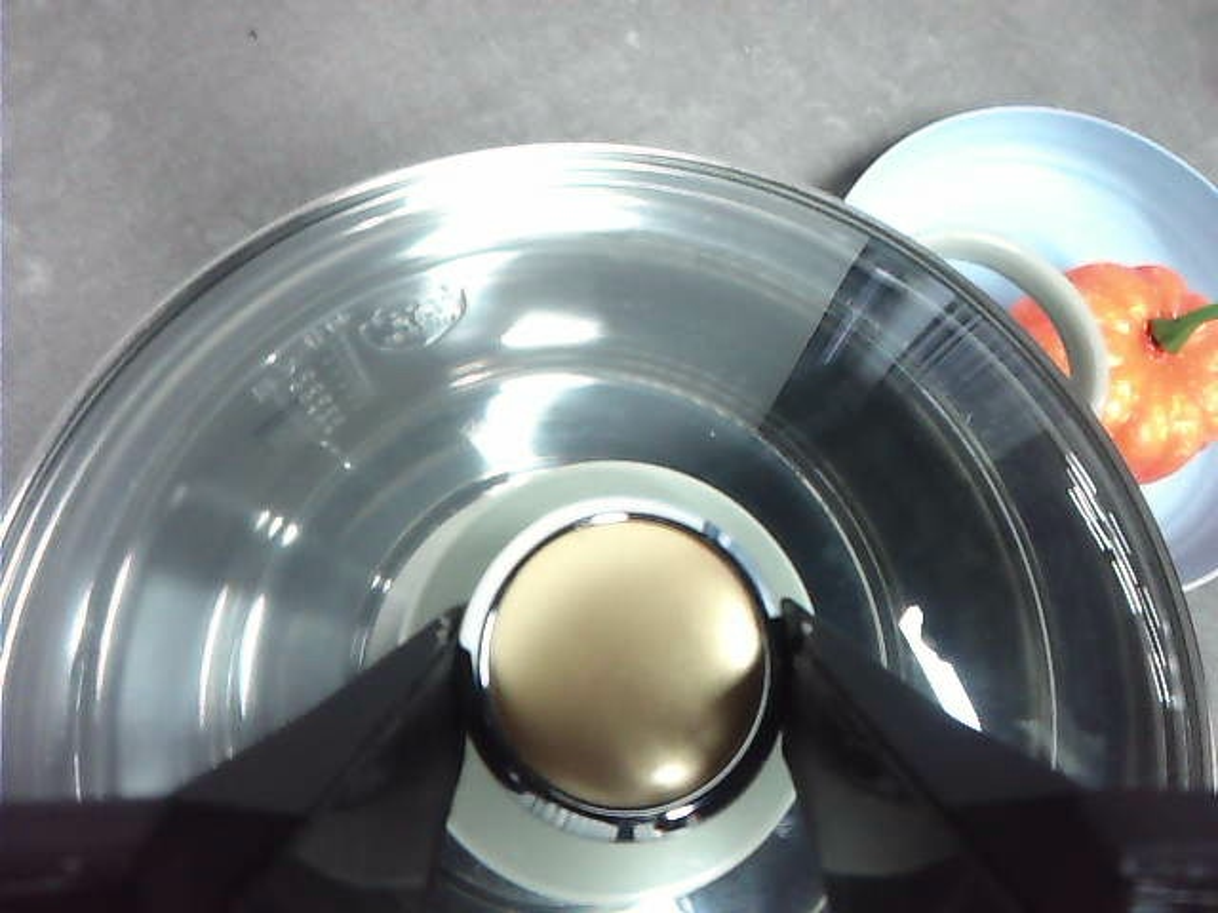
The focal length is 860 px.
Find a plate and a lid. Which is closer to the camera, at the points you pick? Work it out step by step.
Plate: at (1062, 181), depth ~ 36.0 cm
Lid: at (480, 343), depth ~ 20.5 cm
Compare the depths: 20.5 < 36.0
Answer: lid
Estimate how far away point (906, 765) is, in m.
0.086
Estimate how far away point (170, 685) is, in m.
0.186
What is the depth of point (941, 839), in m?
0.081
